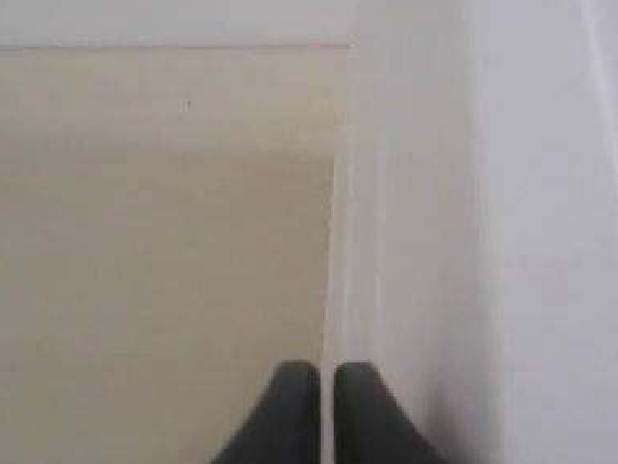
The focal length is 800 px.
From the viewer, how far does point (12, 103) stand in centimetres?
42.1

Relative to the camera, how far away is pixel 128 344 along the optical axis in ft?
1.149

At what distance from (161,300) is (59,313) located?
0.145ft

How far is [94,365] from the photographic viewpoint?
1.128 ft

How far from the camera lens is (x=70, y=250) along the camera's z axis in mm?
374

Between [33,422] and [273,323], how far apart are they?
0.107 meters

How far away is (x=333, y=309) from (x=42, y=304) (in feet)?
0.424

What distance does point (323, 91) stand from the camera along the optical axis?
1.452 ft

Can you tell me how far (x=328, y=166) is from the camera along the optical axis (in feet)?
1.358

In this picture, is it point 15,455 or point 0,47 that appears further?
point 0,47

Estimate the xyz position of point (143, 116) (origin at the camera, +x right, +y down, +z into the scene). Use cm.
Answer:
(-8.7, -6.1, 42.3)

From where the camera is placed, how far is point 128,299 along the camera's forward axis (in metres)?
0.363

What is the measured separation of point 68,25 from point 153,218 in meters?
0.121

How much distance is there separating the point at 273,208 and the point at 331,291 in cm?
5.4

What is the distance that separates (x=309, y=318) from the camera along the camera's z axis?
0.364 metres

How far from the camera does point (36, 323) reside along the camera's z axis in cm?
35.3

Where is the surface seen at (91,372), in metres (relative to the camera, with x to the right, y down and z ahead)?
(-0.092, 0.060, 0.342)

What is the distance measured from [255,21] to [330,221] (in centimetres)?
11.9

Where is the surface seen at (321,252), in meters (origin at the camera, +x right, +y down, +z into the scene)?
(0.006, 0.010, 0.384)
